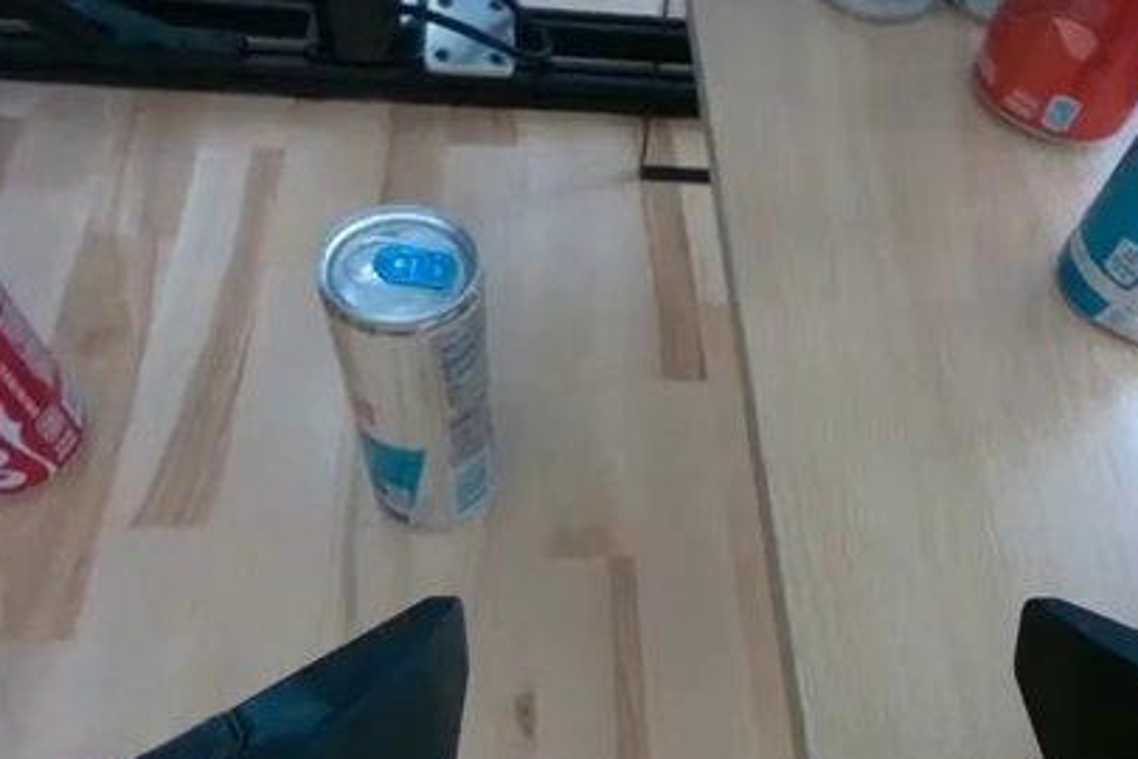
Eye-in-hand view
Question: If the camera panned right, would the red cola can seen at 1074,49's distance from the centre of the view grow?
a: yes
b: no
Answer: b

Question: In image coordinates where y increases downward, which object has the smaller y value: the slim can seen at 400,282 or the red cola can seen at 1074,49?
a: the slim can
b: the red cola can
Answer: b

Question: Would it be a mistake to describe the red cola can seen at 1074,49 as being to the right of the slim can seen at 400,282 in this photo?
a: yes
b: no
Answer: b

